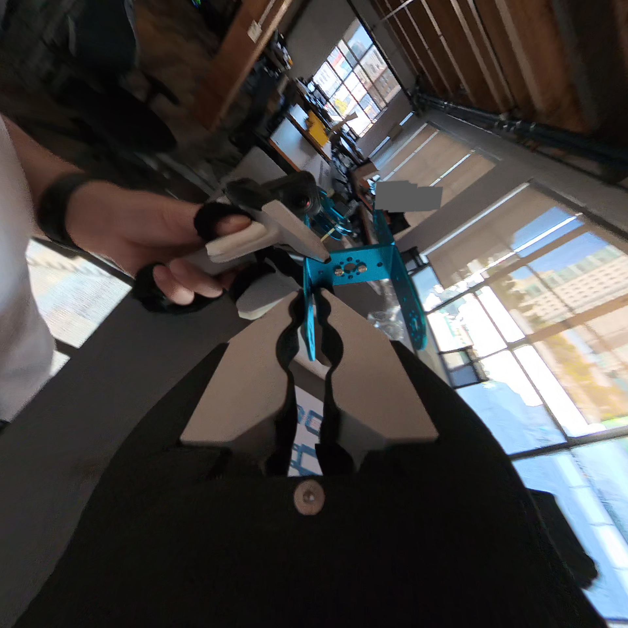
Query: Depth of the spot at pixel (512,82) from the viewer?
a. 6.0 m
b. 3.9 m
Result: b.
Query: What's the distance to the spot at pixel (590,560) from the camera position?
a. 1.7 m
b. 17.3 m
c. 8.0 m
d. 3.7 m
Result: a.
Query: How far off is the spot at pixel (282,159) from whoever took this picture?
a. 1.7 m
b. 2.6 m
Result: b.
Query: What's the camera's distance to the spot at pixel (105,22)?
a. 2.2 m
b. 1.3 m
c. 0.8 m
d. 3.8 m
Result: b.
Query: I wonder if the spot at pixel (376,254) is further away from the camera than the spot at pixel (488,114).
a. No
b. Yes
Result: a.
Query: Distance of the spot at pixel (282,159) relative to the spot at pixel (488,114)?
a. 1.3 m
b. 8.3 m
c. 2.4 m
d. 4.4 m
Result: d.
